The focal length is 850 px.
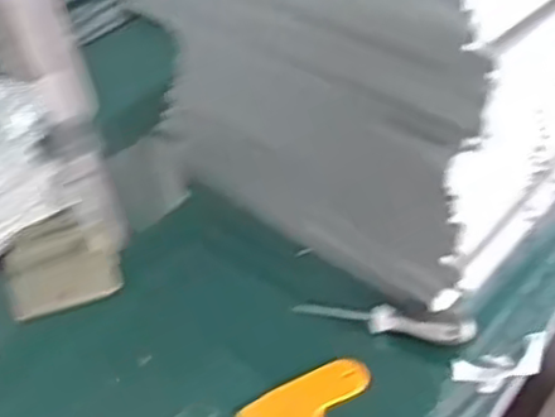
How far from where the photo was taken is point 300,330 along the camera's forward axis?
999mm

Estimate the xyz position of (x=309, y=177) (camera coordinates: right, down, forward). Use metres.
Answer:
(0.030, -0.028, 0.772)

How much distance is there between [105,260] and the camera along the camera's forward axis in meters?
0.806

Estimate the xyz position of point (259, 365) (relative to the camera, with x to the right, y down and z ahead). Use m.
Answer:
(-0.021, 0.190, 1.032)

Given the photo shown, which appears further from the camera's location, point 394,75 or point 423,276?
point 423,276

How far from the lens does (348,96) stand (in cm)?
66.2

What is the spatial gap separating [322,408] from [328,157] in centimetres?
21.2

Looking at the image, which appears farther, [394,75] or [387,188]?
[387,188]

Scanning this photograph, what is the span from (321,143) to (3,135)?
30.0 centimetres

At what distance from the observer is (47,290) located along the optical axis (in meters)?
0.792

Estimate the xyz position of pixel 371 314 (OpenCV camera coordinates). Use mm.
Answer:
(82, 93, 739)

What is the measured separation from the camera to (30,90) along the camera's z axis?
2.733 ft

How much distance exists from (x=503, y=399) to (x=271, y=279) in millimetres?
365

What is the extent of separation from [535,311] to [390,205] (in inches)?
11.72

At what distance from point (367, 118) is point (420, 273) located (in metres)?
0.156

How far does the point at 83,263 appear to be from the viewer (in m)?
0.801

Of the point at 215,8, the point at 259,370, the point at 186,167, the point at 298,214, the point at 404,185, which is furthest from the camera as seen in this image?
the point at 259,370

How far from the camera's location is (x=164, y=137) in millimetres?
918

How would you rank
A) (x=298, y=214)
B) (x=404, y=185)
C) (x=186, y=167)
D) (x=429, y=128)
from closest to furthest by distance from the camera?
1. (x=429, y=128)
2. (x=404, y=185)
3. (x=298, y=214)
4. (x=186, y=167)

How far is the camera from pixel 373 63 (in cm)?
61.3

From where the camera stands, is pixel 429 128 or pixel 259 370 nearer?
pixel 429 128

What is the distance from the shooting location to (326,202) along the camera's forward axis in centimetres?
77.4

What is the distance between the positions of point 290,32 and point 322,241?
22.0 cm
